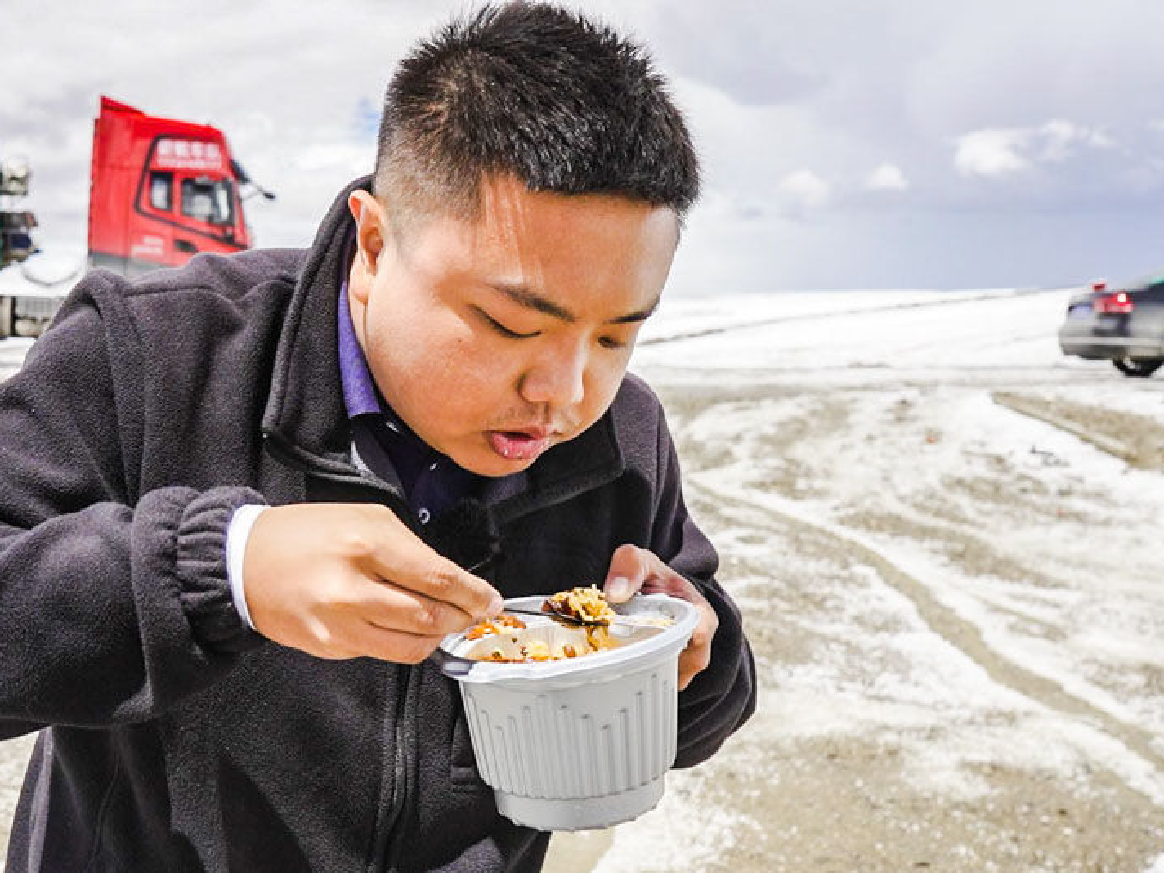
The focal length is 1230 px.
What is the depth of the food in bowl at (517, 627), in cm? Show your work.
Edge pixels: (468, 640), (614, 612)
Physical size ≈ 17.0 cm
Size in the image = √((614 - 468)² + (640 - 612)²) = 149 px
Depth = focal length × physical size / size in the image = 1230 × 17.0 / 149 = 140.3 cm
